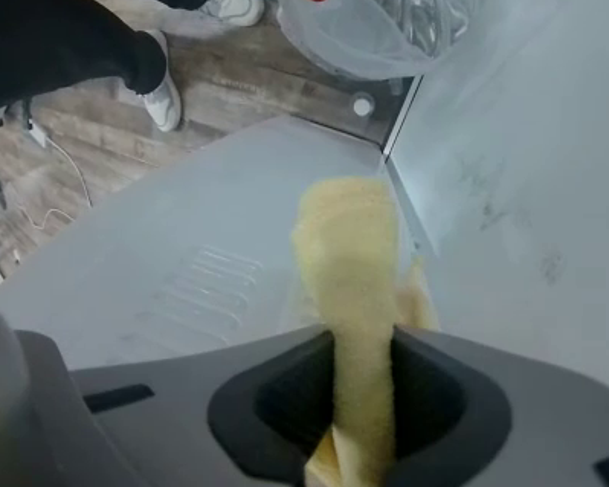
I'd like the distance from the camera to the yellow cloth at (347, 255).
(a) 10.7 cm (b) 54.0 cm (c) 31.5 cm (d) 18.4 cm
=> (a)
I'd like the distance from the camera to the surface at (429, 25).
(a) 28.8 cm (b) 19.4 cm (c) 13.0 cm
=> (c)
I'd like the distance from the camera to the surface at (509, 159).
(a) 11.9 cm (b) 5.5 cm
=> (a)
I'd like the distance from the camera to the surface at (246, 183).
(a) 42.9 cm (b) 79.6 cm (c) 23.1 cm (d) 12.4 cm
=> (c)
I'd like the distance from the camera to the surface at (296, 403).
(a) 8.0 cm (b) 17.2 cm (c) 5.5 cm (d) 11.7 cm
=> (a)
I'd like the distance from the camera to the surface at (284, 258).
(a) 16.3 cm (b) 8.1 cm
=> (a)
